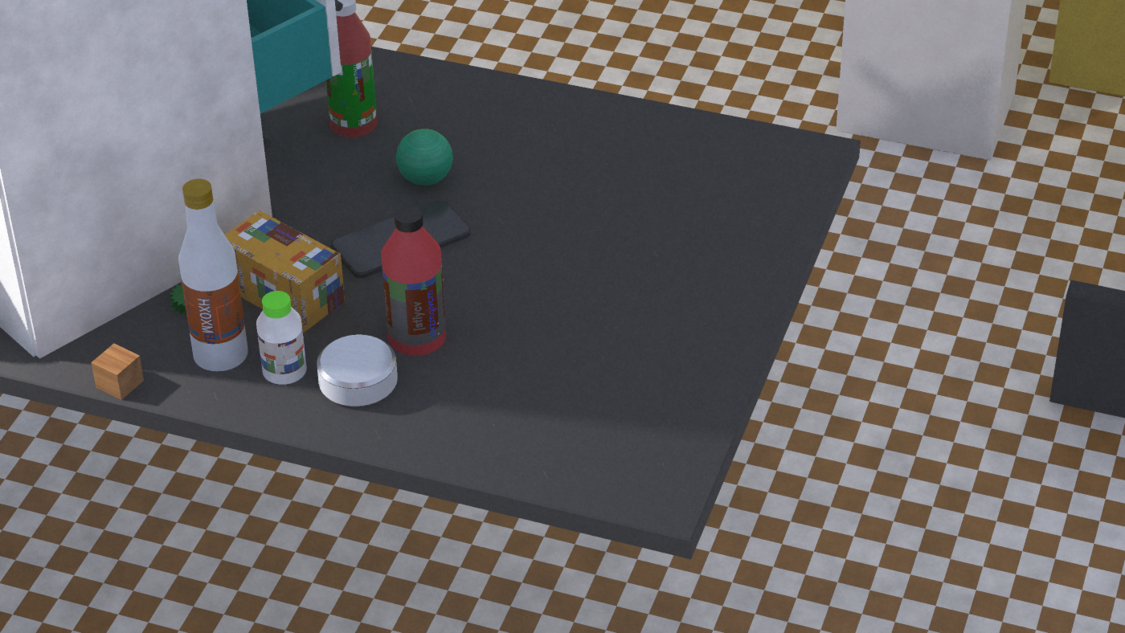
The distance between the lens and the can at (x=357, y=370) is 2.64 meters.
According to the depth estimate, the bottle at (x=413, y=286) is 2.65 meters from the camera.
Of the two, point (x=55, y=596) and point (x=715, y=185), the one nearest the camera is point (x=715, y=185).
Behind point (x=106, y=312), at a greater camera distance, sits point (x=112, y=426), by 0.97 meters.
